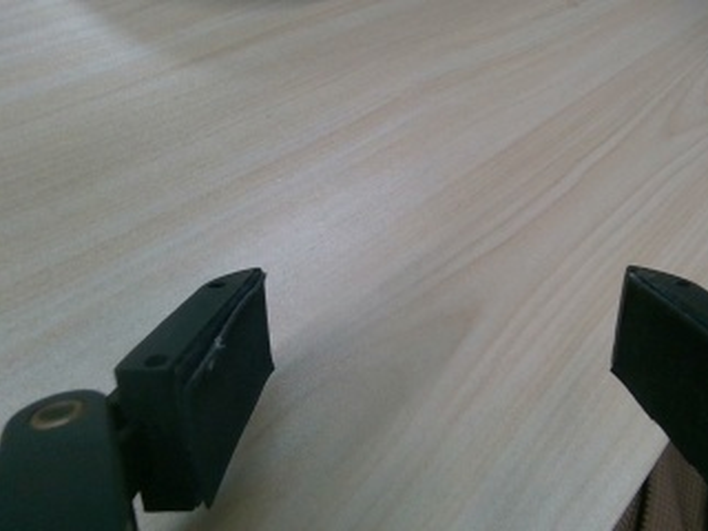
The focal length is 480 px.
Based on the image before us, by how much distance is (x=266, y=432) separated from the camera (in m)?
0.122

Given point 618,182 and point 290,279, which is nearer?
point 290,279

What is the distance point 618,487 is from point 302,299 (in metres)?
0.108

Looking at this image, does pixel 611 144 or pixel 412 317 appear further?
pixel 611 144

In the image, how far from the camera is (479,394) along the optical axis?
0.450ft

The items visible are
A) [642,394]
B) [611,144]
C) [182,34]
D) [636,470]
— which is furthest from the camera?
[611,144]

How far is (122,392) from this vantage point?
0.215ft

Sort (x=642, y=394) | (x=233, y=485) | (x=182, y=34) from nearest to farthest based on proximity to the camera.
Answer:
(x=642, y=394)
(x=233, y=485)
(x=182, y=34)

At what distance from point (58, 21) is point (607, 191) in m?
0.200

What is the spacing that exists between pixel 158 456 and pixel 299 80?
138mm

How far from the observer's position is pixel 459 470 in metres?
0.127

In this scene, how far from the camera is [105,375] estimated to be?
120 mm

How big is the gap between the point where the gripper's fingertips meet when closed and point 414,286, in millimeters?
35

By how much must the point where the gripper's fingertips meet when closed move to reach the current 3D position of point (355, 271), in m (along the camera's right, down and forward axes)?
(-0.019, -0.006, 0.033)

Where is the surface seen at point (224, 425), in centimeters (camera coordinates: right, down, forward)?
(-2.0, 2.6, 7.8)

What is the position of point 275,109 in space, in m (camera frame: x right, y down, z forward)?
(-0.026, -0.052, 0.164)

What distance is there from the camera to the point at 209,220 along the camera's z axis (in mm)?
142

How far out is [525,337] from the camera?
5.82 inches

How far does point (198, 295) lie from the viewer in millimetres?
86

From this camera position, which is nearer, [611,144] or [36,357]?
[36,357]

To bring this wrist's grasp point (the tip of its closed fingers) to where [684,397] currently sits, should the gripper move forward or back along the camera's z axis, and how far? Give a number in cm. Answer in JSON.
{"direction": "back", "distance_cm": 3.9}

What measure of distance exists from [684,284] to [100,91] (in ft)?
0.536

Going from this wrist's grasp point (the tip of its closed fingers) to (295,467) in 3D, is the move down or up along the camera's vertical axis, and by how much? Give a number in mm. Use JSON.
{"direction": "down", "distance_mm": 42}

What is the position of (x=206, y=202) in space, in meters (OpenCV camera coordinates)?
(-0.042, -0.018, 0.144)

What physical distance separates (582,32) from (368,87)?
0.406ft

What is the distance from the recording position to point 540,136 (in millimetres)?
186

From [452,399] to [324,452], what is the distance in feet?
0.127
